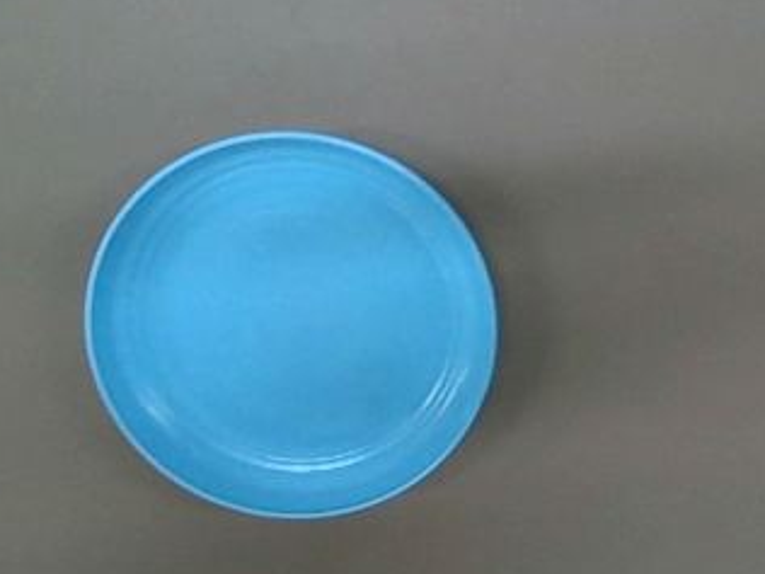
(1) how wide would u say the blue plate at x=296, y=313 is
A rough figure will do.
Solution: I'd estimate 20 cm.
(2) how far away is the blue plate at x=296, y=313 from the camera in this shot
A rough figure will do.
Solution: 47 cm or so.
